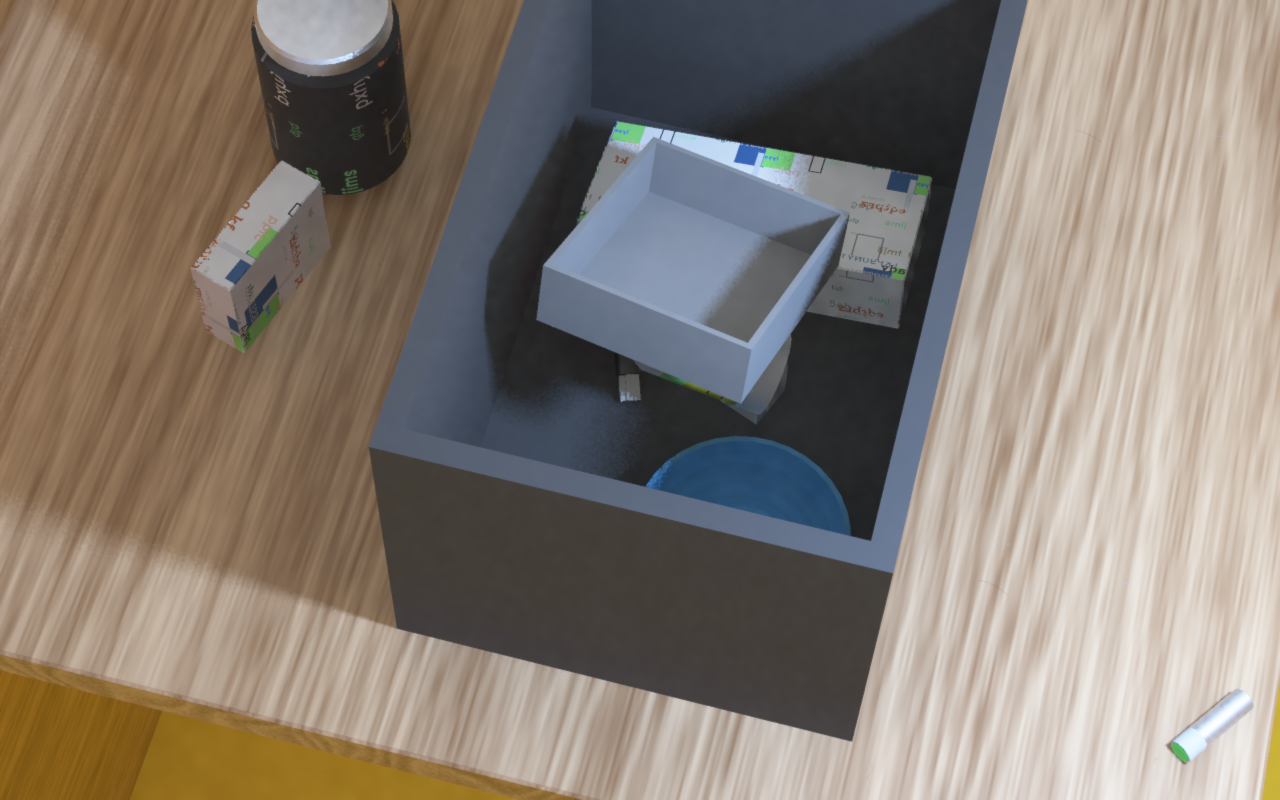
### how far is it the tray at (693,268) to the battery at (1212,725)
Approx. 0.38 meters

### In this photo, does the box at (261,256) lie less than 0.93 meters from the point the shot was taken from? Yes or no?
No

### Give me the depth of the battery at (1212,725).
Approx. 1.44 meters

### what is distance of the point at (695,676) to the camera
Approx. 1.43 meters

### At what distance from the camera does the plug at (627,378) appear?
Approx. 1.54 meters

